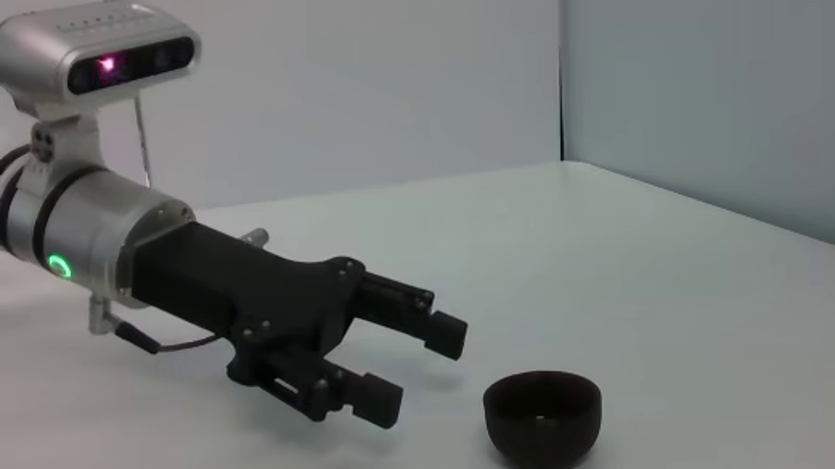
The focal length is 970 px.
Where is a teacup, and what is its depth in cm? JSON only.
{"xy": [541, 416], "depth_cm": 43.1}
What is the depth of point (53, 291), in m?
0.644
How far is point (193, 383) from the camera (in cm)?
50.5
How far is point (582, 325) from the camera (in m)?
0.568
